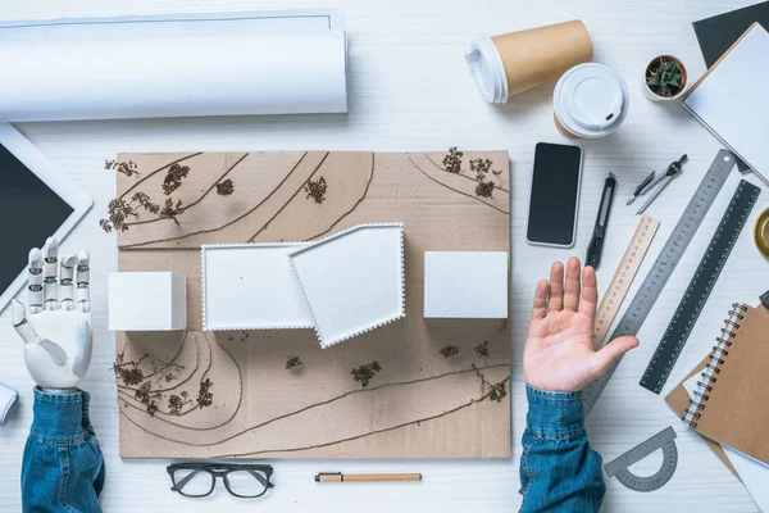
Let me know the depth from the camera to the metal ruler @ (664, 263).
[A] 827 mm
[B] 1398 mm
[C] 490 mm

[B] 1398 mm

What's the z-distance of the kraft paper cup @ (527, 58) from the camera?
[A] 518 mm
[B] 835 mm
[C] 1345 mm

[C] 1345 mm

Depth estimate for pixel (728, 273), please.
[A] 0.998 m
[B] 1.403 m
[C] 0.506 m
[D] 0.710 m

[B] 1.403 m

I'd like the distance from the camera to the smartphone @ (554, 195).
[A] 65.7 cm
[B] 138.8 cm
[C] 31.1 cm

[B] 138.8 cm

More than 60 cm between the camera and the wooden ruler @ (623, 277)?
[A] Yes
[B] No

[A] Yes

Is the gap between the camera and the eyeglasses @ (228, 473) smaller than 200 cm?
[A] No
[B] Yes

[B] Yes

